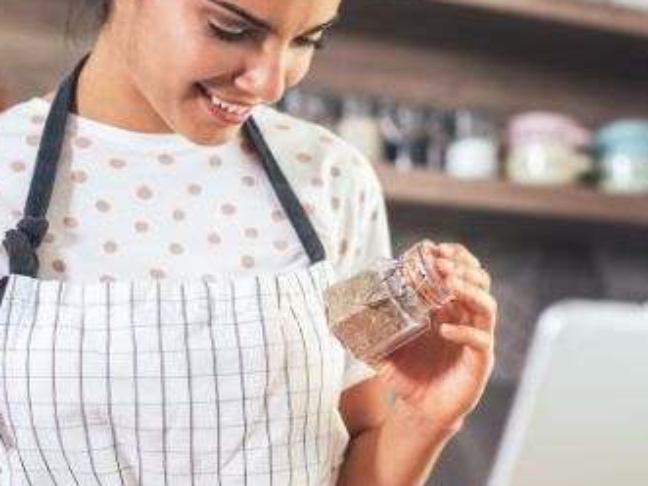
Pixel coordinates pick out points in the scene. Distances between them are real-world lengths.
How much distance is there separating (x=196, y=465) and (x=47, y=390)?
0.53 feet

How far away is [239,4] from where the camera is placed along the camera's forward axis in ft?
4.73

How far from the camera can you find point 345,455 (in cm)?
167

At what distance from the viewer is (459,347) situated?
139cm

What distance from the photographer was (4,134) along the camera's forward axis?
161cm

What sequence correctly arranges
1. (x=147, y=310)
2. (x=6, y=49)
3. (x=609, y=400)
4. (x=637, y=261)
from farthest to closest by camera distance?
(x=637, y=261) > (x=6, y=49) > (x=147, y=310) > (x=609, y=400)

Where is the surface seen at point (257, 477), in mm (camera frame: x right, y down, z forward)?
(-65, 227, 1506)

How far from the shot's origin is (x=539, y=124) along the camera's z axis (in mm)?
3258

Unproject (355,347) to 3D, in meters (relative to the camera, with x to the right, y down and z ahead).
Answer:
(0.03, 0.09, 1.32)

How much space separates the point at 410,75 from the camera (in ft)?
11.3

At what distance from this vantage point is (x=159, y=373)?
1.47 metres

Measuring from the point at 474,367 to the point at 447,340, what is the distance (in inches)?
1.4

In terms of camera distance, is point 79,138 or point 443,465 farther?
point 443,465

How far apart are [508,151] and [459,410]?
6.53 ft

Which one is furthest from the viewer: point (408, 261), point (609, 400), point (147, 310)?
point (147, 310)

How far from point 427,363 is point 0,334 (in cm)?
40

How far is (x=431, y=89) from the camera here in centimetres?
348

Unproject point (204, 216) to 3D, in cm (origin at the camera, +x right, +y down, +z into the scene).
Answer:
(-12, -3, 162)

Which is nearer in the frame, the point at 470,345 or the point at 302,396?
the point at 470,345

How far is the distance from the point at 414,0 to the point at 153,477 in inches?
73.8

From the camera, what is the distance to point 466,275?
121 cm

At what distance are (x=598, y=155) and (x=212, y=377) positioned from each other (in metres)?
2.05

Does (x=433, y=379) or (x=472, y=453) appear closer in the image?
(x=433, y=379)
